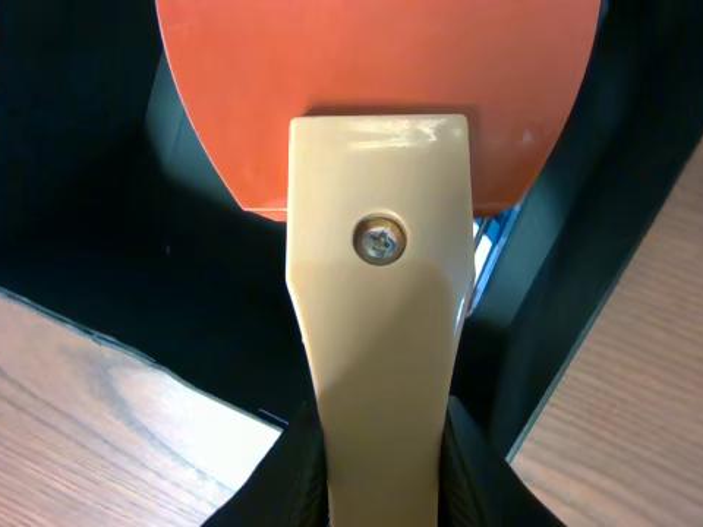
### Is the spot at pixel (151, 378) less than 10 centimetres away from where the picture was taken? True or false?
False

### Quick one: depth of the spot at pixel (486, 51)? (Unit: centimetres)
7.2 centimetres

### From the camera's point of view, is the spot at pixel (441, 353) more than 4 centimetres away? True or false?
True

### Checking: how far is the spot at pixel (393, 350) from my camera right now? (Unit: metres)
0.075 metres

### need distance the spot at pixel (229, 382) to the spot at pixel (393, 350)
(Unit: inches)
4.4 inches

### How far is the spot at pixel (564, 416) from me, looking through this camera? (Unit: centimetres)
21.6 centimetres

